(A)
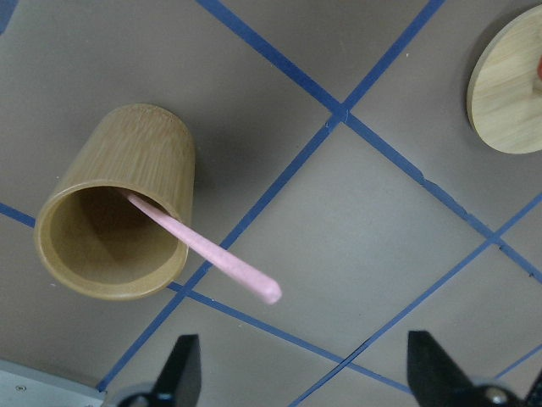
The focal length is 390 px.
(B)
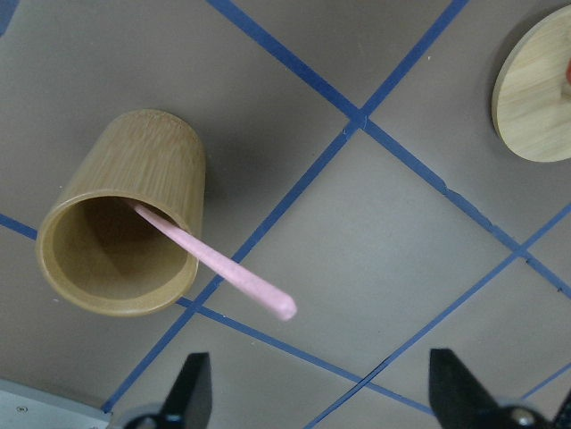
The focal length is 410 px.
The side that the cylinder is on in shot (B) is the left.
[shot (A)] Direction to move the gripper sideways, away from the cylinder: right.
